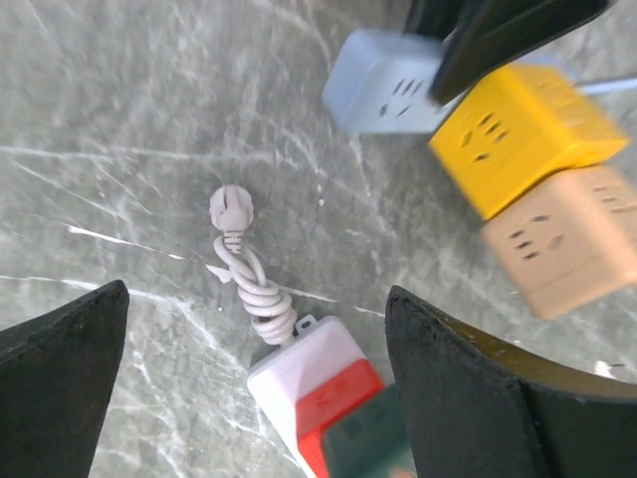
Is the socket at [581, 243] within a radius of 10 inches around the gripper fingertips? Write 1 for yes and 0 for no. 1
